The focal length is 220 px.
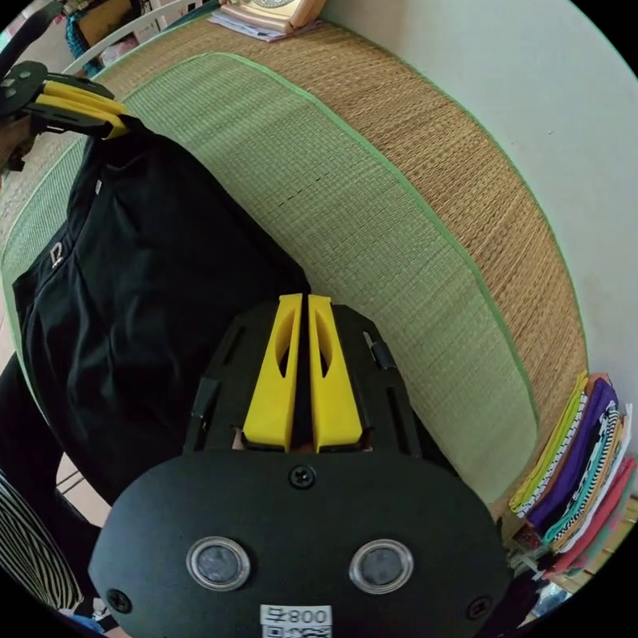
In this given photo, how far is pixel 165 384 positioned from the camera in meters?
0.197

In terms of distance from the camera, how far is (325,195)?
0.224 metres

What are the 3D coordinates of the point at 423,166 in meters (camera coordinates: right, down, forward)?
(0.141, -0.194, 0.236)

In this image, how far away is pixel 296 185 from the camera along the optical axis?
22.1cm

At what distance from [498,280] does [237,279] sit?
0.331 meters

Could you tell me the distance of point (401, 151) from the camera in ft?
0.759

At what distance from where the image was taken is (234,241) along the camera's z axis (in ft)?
0.685

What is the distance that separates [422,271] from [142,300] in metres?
0.309

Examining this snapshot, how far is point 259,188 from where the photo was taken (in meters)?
0.217

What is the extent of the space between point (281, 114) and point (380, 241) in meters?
0.212

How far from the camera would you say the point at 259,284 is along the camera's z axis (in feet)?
0.699

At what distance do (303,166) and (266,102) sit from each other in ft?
0.422

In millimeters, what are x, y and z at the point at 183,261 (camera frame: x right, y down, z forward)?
(-138, -57, 199)

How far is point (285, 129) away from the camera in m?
0.215
